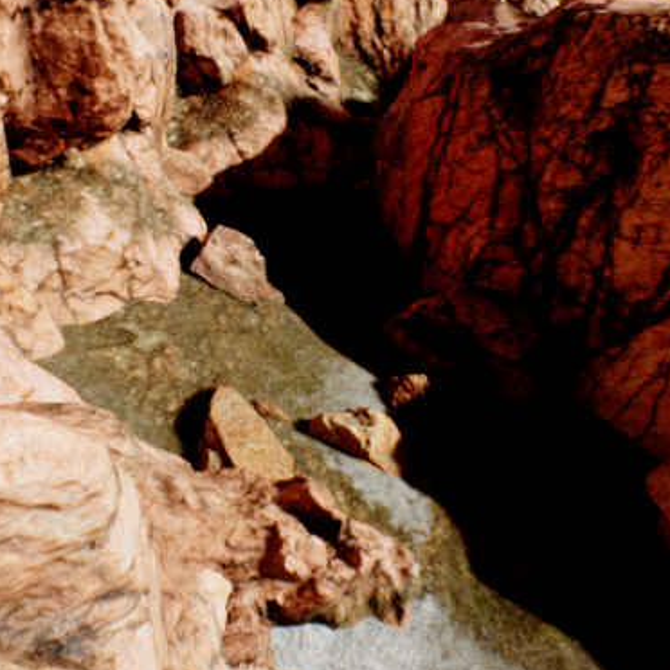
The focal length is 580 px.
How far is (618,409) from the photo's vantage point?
19396mm

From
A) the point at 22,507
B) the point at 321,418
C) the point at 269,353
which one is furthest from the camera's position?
the point at 269,353

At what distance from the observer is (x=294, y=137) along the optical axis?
2760 cm

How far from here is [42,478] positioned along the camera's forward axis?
17.8 feet

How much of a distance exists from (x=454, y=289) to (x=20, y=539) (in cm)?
1599

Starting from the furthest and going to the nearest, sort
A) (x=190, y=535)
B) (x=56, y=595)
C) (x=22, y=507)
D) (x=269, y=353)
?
(x=269, y=353) → (x=190, y=535) → (x=56, y=595) → (x=22, y=507)

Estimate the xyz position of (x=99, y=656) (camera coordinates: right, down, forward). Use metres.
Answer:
(-2.74, 3.62, 6.91)

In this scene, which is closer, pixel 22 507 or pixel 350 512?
pixel 22 507

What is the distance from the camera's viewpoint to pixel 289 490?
493 inches

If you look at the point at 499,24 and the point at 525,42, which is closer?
the point at 525,42

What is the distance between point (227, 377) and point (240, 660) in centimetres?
740

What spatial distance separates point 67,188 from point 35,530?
12.5 m

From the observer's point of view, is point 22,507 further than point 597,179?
No

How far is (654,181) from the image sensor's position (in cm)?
1808

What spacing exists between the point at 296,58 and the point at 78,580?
3395 centimetres

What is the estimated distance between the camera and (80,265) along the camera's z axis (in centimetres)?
1544

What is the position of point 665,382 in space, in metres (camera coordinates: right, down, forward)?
(9.34, 1.15, 18.62)

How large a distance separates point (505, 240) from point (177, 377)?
39.7ft

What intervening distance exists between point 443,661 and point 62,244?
514 inches

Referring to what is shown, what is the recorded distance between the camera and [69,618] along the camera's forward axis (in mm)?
6598

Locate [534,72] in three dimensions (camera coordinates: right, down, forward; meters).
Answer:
(7.19, -9.70, 21.13)

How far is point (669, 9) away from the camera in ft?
61.0

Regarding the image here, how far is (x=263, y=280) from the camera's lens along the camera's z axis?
2036 centimetres
